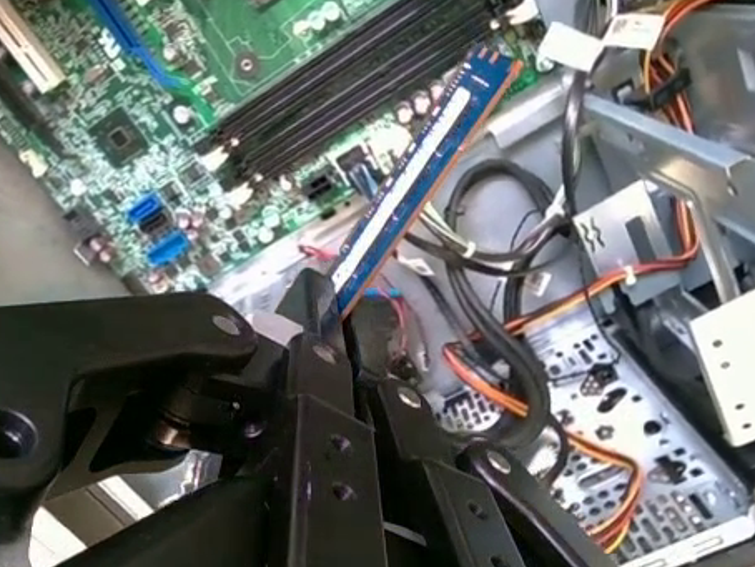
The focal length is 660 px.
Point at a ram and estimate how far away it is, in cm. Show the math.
Pixel: (423, 158)
Edge pixels: (335, 288), (500, 53)
Span in the image = sqrt((500 - 335)**2 + (288 - 53)**2) = 287 px
True span ~ 6.0 cm
Distance from the camera = focal length * true span / span in the image = 660 * 6.0 / 287 = 13.8 cm
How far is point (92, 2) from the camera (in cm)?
29.1
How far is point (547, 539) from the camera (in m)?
0.100
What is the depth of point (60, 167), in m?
0.328
